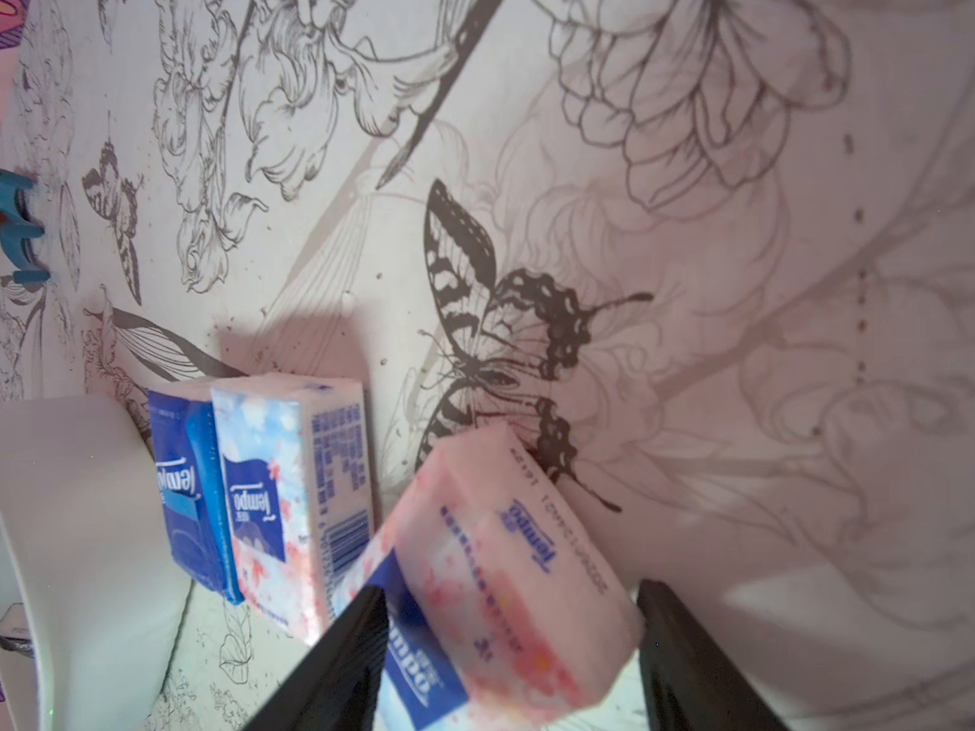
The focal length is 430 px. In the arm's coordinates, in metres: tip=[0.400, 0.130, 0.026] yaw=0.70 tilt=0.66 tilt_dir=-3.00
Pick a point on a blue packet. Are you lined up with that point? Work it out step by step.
Blue packet: pixel (190, 489)
Spot straight below the gripper: (515, 610)
Gap right in the picture ≈ -0.140 m
Gap up in the picture ≈ -0.003 m
Picture right, in the arm's axes = (cos(yaw), sin(yaw)) = (cos(0.70), sin(0.70)) = (0.765, 0.644)
Picture up, in the arm's axes = (-sin(yaw), cos(yaw)) = (-0.644, 0.765)
Move = gap right × picture right + gap up × picture up = -0.140 × (0.765, 0.644) + (-0.003) × (-0.644, 0.765) = (-0.105, -0.092) m
Target = tip + move = (0.400, 0.130) + (-0.105, -0.092) = (0.295, 0.038) m
Distance to move = √((-0.105)² + (-0.092)²) = 0.140 m
Lined up (within 0.02 m)? 0.140 ≥ 0.02, so no
